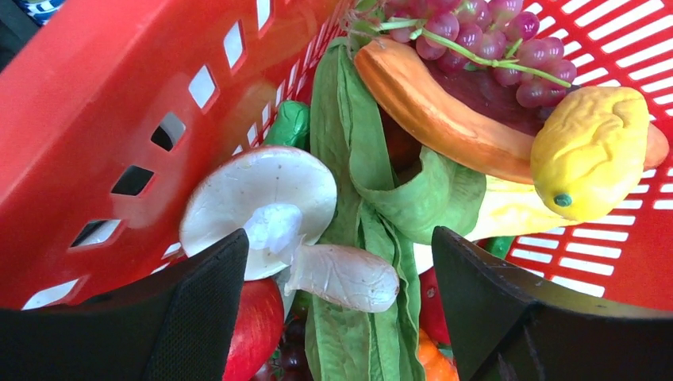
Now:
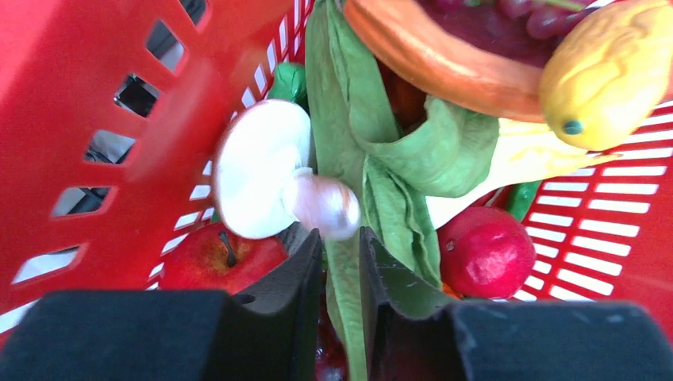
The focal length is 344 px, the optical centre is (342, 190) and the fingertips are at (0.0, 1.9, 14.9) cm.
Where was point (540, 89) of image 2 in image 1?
[533, 157]
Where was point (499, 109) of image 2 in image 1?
[490, 167]
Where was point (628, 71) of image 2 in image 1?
[614, 156]
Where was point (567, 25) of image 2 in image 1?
[552, 98]
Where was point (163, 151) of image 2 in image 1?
[172, 184]
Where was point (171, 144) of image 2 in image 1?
[179, 175]
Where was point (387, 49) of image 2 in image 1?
[392, 101]
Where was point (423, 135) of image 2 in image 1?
[418, 185]
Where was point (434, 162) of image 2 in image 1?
[426, 211]
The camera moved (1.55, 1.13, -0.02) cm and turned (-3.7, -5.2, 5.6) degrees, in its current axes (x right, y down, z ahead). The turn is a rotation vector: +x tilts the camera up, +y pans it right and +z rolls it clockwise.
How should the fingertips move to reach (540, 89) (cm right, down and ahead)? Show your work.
Same point in image 1: (533, 157)
Lens distortion: small
Without the rotation = (533, 157) rotated by (3.7, 5.2, -5.6) degrees = (573, 110)
Shift in x = 573 − 540 = 33 px
Pixels from centre = 573 − 342 = 231 px
Depth = (focal length × move right − pixels from centre × move ahead) ÷ shift = (344 × 1.55 − 231 × (-0.02)) ÷ 33 = (533.2 − (-4.62)) ÷ 33 = 537.82 ÷ 33 = 16.3 cm
Right of the camera ≈ 9.5 cm
Down from the camera ≈ -4.9 cm
From the fingertips = (right, down, depth) − fingertips = (9.5, -4.9, 16.3) − (0.0, 1.9, 14.9) = (9.5, -6.8, 1.4) cm
Is that point where the fingertips would close? no
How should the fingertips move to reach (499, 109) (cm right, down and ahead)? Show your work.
Same point in image 1: (490, 167)
Lens distortion: small
Without the rotation = (490, 167) rotated by (3.7, 5.2, -5.6) degrees = (526, 126)
Shift in x = 526 − 499 = 27 px
Pixels from centre = 526 − 342 = 184 px
Depth = (focal length × move right − pixels from centre × move ahead) ÷ shift = (344 × 1.55 − 184 × (-0.02)) ÷ 27 = (533.2 − (-3.68)) ÷ 27 = 536.88 ÷ 27 = 19.9 cm
Right of the camera = (x − centre x) × depth ÷ focal length = (499 − 342) × 19.9 ÷ 344 = 9.1 cm
Down from the camera = (y − centre y) × depth ÷ focal length = (109 − 190) × 19.9 ÷ 344 = -4.7 cm
From the fingertips = (right, down, depth) − fingertips = (9.1, -4.7, 19.9) − (0.0, 1.9, 14.9) = (9.1, -6.6, 5.0) cm
Is that point where the fingertips would close? no
